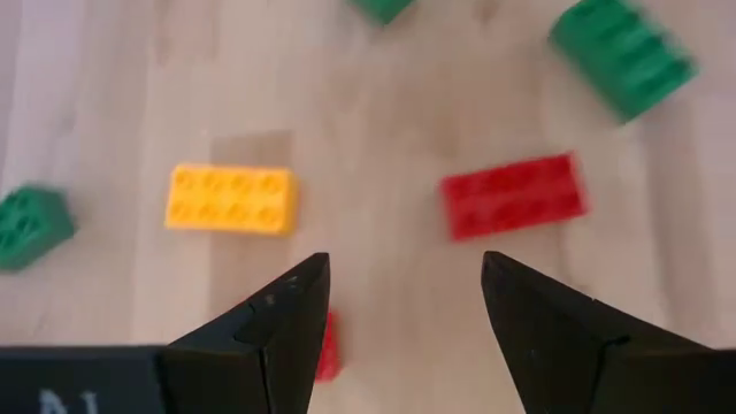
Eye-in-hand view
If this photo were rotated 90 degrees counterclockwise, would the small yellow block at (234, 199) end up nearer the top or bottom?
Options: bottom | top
bottom

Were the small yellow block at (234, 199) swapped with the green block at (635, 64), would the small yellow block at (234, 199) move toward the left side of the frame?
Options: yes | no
no

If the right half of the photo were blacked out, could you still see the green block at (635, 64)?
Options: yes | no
no

